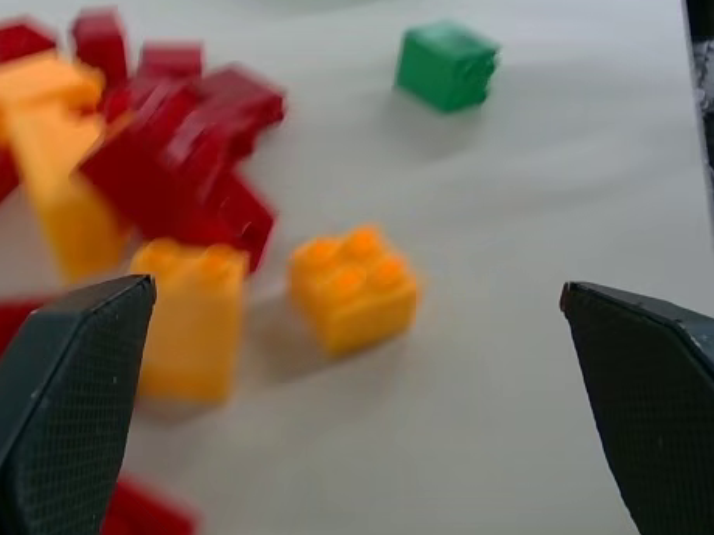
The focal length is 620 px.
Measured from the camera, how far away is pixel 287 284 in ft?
0.633

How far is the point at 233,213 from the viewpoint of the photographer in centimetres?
19.9

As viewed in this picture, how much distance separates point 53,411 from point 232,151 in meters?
0.189

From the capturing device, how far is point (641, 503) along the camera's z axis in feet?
0.268

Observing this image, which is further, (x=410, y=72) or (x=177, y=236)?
(x=410, y=72)

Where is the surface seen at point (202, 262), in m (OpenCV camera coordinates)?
(-0.041, -0.001, 0.162)

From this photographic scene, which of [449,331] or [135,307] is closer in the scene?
[135,307]

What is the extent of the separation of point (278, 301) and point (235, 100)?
4.27 inches

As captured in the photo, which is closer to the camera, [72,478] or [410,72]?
[72,478]

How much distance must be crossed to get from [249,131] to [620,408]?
193 mm

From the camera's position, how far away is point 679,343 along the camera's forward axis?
0.076 meters

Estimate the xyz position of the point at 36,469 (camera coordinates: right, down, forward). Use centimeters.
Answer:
(-3.2, 2.0, 5.9)

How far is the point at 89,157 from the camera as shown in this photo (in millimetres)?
174

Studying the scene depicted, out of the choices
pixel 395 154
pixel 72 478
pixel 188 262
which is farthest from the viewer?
pixel 395 154

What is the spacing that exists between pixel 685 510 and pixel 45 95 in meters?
0.232

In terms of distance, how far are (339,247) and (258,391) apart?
0.049 m

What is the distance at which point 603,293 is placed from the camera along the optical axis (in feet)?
0.316

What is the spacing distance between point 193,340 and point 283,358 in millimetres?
28

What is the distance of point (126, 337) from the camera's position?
0.086 m

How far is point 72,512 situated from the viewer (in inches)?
2.64

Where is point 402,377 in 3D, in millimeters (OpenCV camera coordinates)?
(13, 31, 173)

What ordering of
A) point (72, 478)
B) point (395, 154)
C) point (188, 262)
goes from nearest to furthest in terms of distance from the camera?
point (72, 478) < point (188, 262) < point (395, 154)

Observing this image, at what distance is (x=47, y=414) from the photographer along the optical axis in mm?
61
